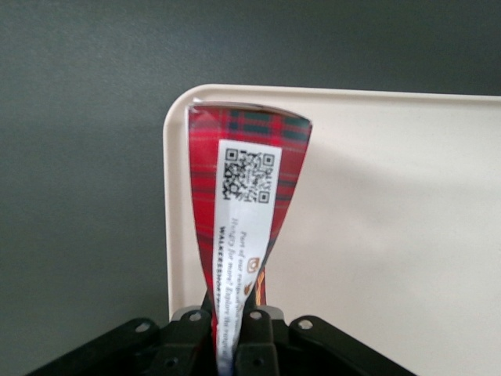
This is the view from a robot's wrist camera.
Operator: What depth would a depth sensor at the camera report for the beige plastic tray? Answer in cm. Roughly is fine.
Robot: 24 centimeters
